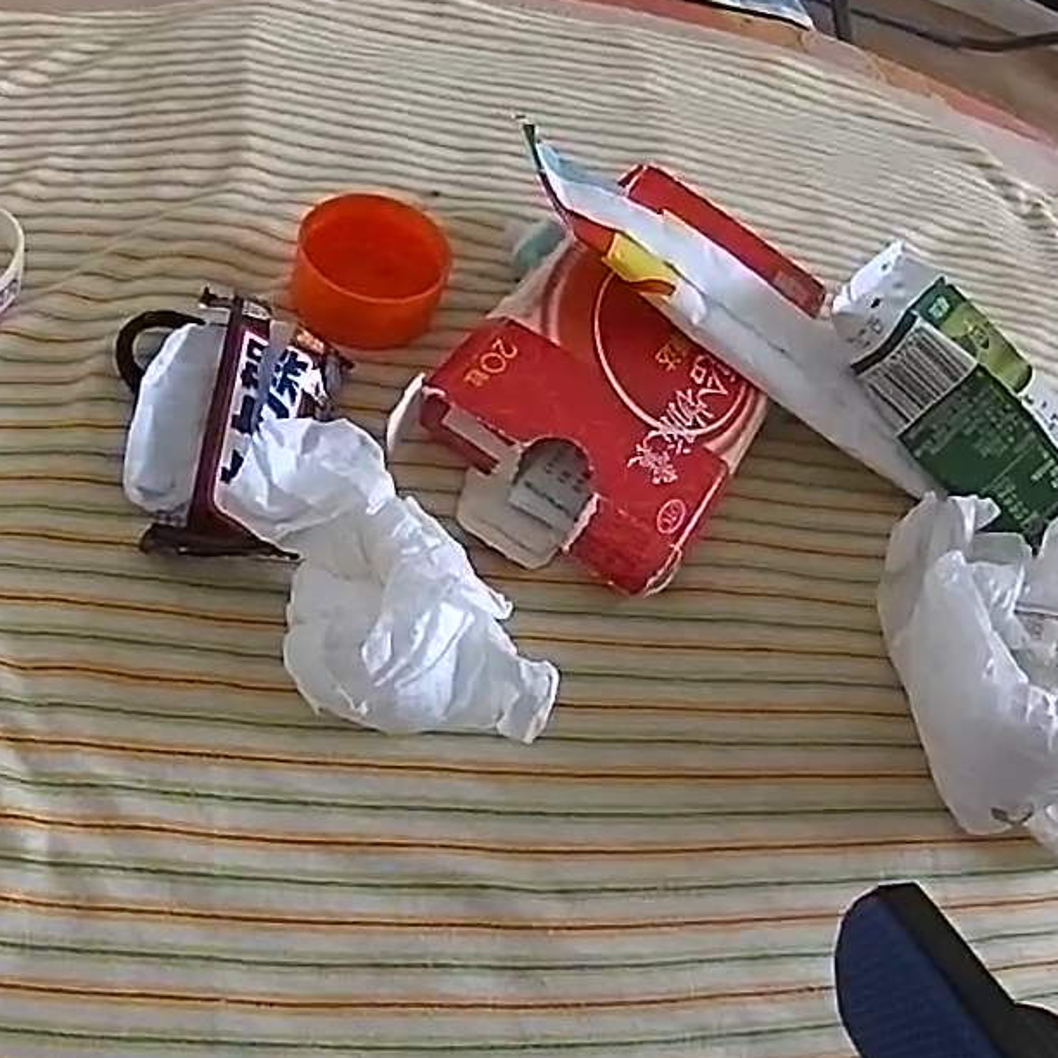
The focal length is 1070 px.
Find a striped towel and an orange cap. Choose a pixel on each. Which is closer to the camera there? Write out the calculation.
Striped towel: pixel (289, 977), depth ≈ 21.2 cm
Orange cap: pixel (365, 253), depth ≈ 32.4 cm
Compare the depths: 21.2 < 32.4
Answer: striped towel
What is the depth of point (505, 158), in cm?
38.6
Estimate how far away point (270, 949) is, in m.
0.214
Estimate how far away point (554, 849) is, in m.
0.236
